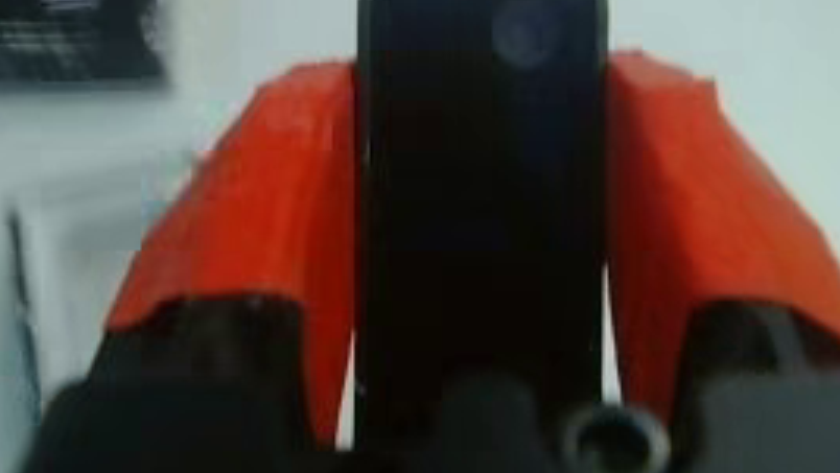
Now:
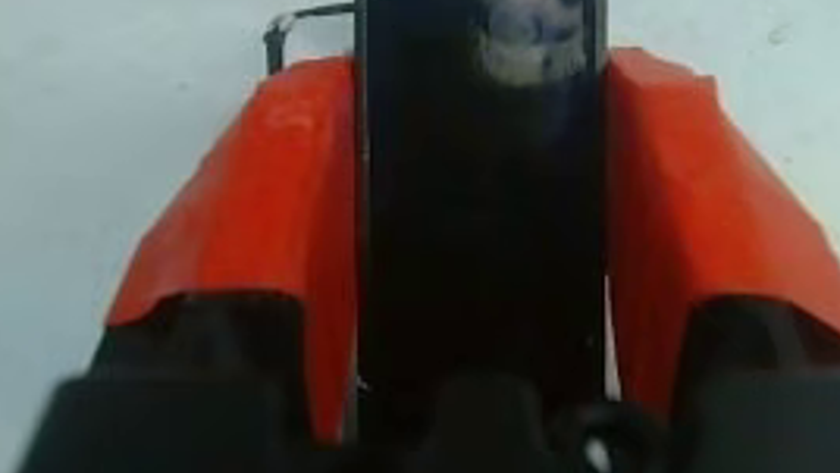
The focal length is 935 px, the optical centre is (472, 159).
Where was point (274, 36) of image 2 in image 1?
[17, 215]
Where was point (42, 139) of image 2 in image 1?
out of view
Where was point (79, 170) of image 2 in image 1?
out of view
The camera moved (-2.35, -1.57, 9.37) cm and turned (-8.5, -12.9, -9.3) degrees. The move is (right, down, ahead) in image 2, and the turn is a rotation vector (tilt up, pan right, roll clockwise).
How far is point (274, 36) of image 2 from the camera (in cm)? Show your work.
Match in image 1: (17, 215)
Lens distortion: small
Corrected for the turn = (17, 215) rotated by (8.5, 12.9, 9.3) degrees = (261, 24)
Disparity in x = 261 − 274 = -13 px
Pixels from centre = 261 − 472 = -211 px
Depth = (focal length × move right − pixels from centre × move ahead) / disparity = (935 × (-2.35) − (-211) × 9.37) / (-13) = (-2197.25 − (-1977.07)) / (-13) = -220.18 / (-13) = 16.9 cm
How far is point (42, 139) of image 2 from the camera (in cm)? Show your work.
Match in image 1: out of view, so can't triangulate
Depth ≈ 15.9 cm
